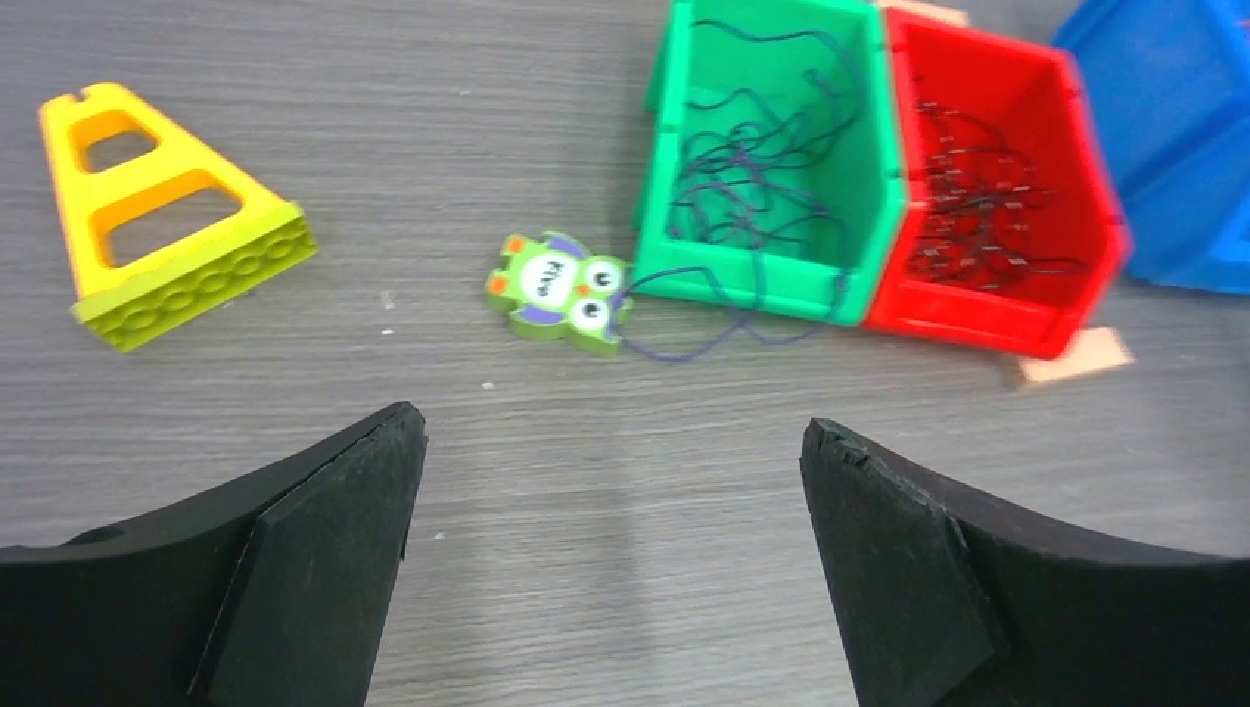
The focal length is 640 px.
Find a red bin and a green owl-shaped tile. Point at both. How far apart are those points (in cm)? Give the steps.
Red bin: pixel (1004, 81), depth ≈ 38.8 cm
Green owl-shaped tile: pixel (557, 286), depth ≈ 31.5 cm
Gap in the image plane ≈ 29.8 cm
Depth gap = 38.8 - 31.5 = 7.3 cm
Straight-line distance = sqrt(gap in the image plane^2 + depth gap^2) = sqrt(29.8^2 + 7.3^2) = 30.7 cm
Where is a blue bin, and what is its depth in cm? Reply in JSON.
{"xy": [1160, 50], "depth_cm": 39.6}
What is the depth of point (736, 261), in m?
0.309
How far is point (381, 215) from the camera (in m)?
0.334
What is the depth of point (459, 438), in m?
0.295
